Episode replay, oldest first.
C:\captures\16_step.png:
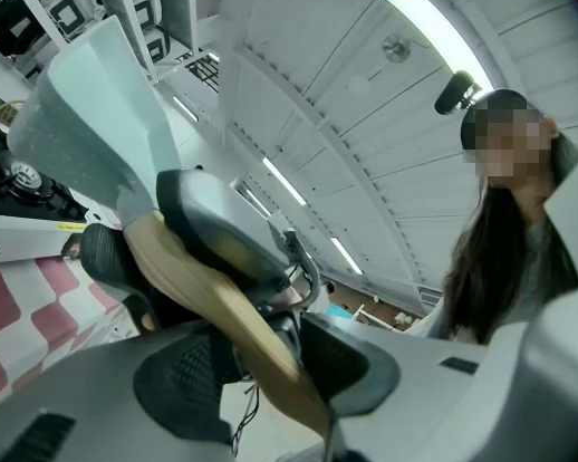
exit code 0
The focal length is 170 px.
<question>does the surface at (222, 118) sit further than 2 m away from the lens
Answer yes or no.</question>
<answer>yes</answer>
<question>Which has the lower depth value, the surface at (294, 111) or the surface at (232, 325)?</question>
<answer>surface at (232, 325)</answer>
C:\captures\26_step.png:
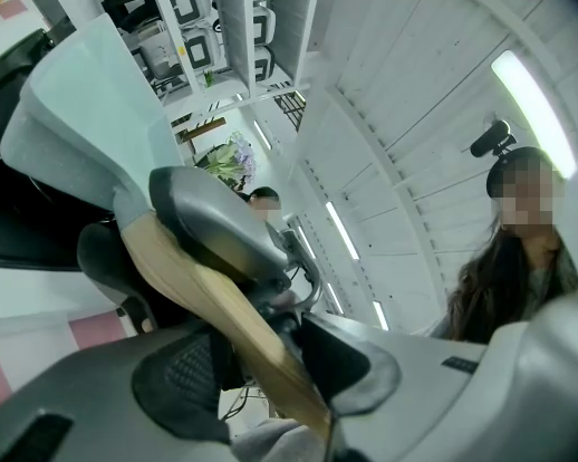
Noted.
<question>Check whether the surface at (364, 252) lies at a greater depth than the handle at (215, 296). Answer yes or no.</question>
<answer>yes</answer>
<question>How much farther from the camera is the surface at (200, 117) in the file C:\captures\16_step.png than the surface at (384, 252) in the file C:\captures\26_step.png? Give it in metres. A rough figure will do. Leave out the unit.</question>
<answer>1.0</answer>
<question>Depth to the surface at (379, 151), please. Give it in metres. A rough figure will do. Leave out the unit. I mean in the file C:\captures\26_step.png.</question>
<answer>2.0</answer>
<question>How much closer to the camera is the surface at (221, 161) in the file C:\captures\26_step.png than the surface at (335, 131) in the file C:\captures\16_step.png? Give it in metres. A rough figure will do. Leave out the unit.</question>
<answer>1.7</answer>
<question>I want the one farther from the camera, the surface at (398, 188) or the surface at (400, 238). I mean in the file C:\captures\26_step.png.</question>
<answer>surface at (400, 238)</answer>
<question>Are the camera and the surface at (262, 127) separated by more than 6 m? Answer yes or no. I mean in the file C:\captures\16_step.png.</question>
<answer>no</answer>
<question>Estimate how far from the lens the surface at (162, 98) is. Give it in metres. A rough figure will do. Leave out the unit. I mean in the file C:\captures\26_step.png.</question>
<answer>1.1</answer>
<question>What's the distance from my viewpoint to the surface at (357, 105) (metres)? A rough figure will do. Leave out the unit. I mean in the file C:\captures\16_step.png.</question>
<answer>1.6</answer>
